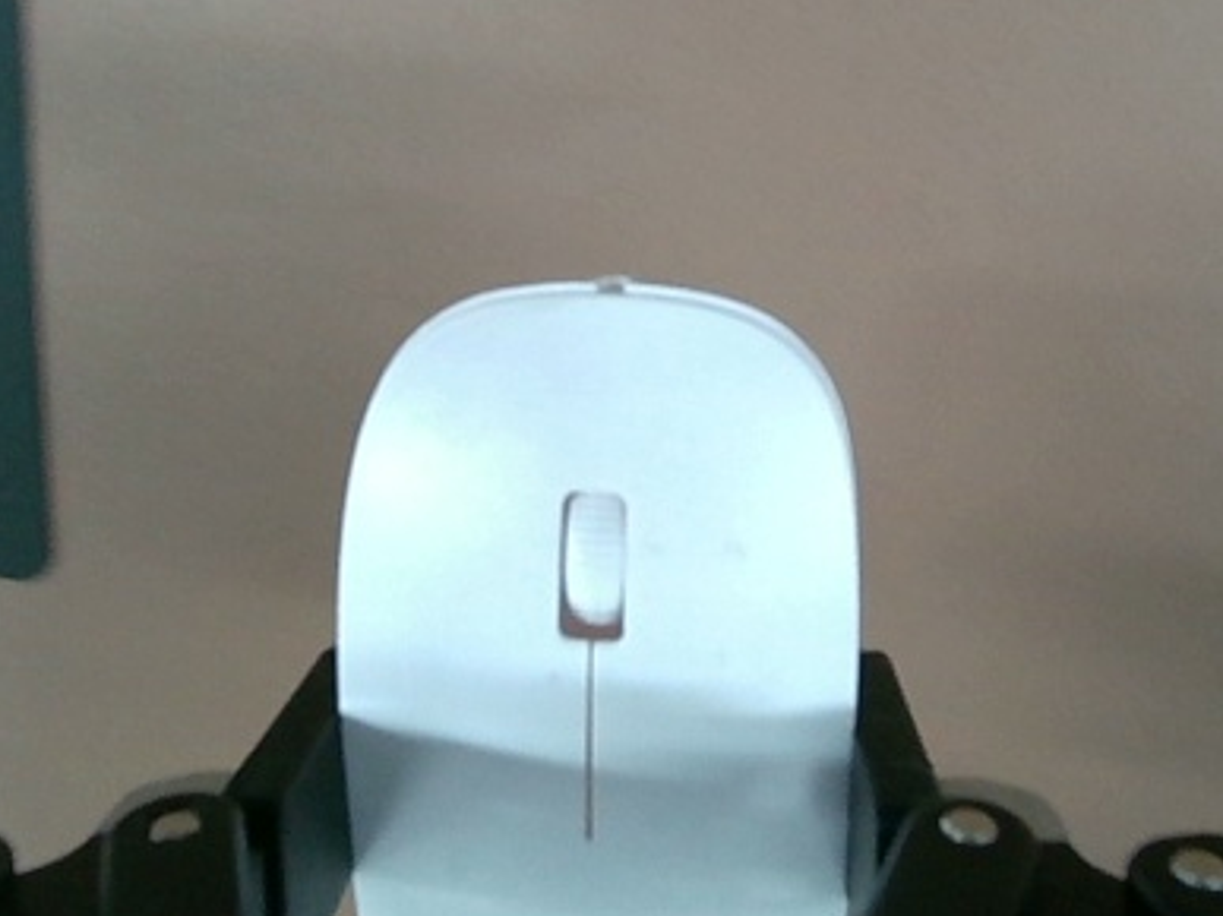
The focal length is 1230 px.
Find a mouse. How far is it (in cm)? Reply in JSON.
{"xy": [595, 604], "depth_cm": 12.8}
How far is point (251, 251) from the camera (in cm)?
32.7
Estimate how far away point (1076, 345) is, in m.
0.291
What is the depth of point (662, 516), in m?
0.127
